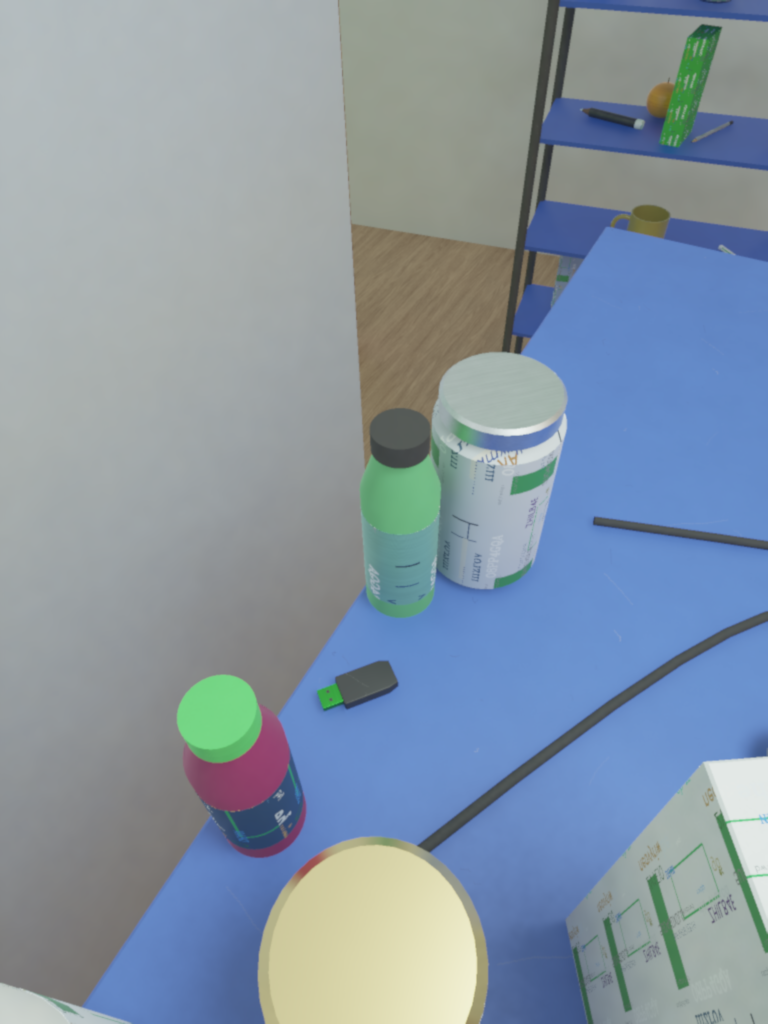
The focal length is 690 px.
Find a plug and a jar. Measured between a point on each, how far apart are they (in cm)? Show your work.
Plug: at (359, 686), depth ≈ 39.2 cm
Jar: at (495, 465), depth ≈ 35.2 cm
Offset across the image ≈ 14.1 cm
Depth offset = 39.2 - 35.2 = 4.0 cm
Distance = √(offset across the image² + depth offset²) = √(14.1² + 4.0²) = 14.7 cm
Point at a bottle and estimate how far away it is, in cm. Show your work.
Position in the image: (241, 766)
Opposite edges: (190, 783), (290, 750)
Size in pixels = √((290 - 190)² + (783 - 750)²) = 105 px
Actual size ≈ 4.1 cm
Distance = focal length × actual size / size in pixels = 690 × 4.1 / 105 = 26.9 cm
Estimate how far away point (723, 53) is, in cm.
187.0
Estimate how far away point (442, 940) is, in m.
0.223
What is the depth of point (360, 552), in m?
1.409
